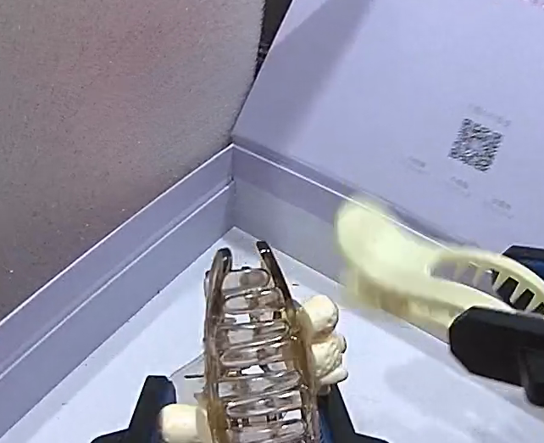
dist the open lavender box seen at column 34, row 347 to the point at column 438, row 98: 203 mm
distance between the point at column 160, row 38 and the point at column 191, row 353: 140 mm
measured depth of the open lavender box seen at column 34, row 347: 191 mm
